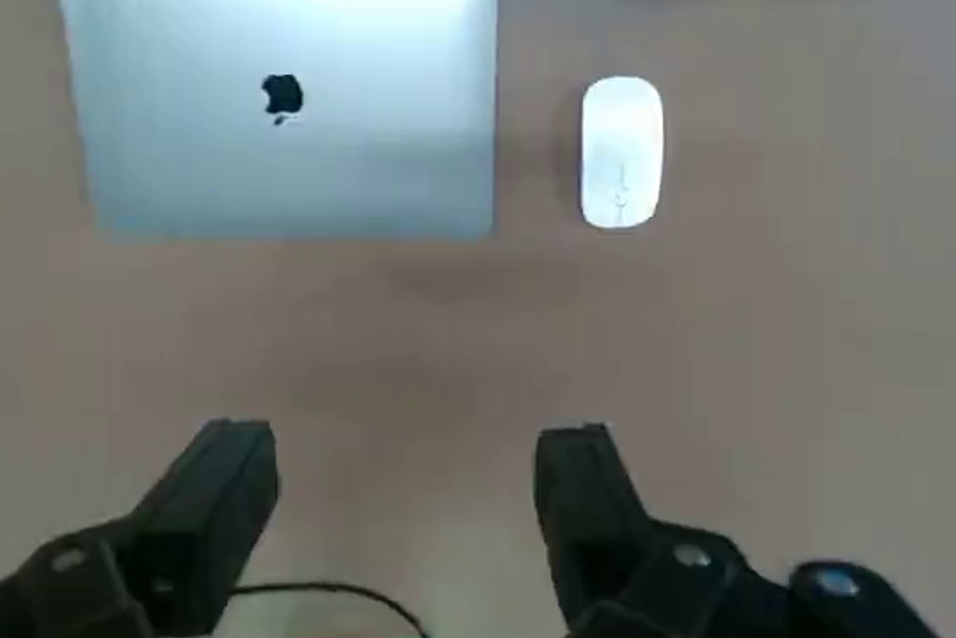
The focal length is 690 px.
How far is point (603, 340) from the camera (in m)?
0.555
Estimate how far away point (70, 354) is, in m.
0.556
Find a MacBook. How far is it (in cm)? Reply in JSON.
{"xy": [281, 86], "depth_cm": 49.3}
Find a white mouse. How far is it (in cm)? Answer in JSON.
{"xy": [622, 151], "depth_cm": 50.2}
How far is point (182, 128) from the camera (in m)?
0.502
